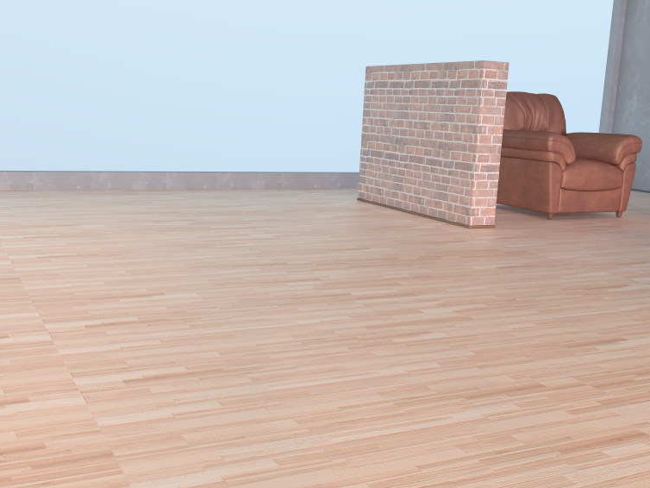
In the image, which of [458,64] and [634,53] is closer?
[458,64]

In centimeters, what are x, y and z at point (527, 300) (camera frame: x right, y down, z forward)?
(81, 23, 312)

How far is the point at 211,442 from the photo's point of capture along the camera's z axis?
1.65m

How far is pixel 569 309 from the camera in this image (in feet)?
9.90

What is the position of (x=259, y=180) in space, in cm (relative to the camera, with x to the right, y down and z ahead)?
(-57, -55, 664)

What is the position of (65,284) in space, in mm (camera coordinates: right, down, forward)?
(-1012, 157, 2942)

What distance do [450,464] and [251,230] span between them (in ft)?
9.63

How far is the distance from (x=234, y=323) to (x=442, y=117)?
3050mm

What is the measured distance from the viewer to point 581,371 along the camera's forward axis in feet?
7.50

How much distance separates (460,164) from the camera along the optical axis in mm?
5022

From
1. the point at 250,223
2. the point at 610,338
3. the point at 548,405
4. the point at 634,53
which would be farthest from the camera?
the point at 634,53

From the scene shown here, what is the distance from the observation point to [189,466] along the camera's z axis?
1.54 metres

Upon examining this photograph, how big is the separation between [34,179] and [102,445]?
4585mm

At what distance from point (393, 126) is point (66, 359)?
13.0 feet

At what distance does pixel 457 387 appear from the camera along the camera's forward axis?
209cm

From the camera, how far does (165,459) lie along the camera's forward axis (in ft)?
5.12

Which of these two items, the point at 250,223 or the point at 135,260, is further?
the point at 250,223

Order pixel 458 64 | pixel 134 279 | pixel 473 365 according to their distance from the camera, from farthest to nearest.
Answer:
pixel 458 64
pixel 134 279
pixel 473 365

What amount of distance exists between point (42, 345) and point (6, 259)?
125 cm

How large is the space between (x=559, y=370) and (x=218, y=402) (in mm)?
1028

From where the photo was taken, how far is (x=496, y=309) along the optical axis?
116 inches

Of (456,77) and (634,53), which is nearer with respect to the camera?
(456,77)

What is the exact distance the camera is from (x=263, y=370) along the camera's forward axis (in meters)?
2.12
